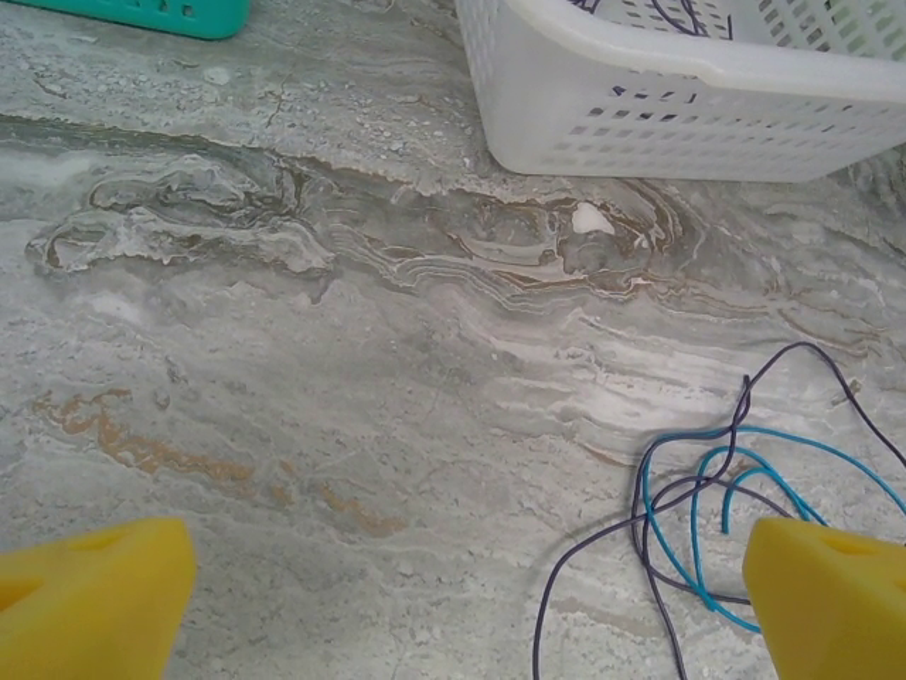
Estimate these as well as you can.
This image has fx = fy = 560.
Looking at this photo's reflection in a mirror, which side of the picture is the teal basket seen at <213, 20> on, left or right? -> right
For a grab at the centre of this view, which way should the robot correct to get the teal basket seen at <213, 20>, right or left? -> left
